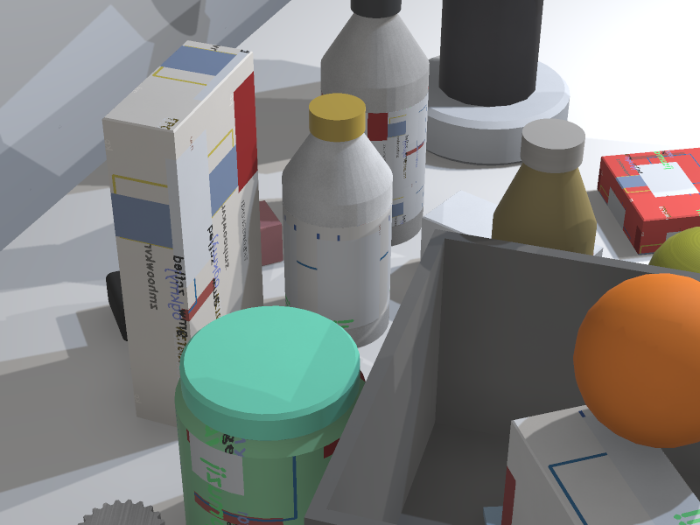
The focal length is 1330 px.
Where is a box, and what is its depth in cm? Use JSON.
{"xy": [184, 209], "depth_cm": 62.4}
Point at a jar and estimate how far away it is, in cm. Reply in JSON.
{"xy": [262, 413], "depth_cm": 55.3}
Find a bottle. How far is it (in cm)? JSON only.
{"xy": [339, 221], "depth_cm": 70.8}
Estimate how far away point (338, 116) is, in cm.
69.3
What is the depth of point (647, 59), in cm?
106.4
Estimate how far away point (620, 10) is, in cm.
114.3
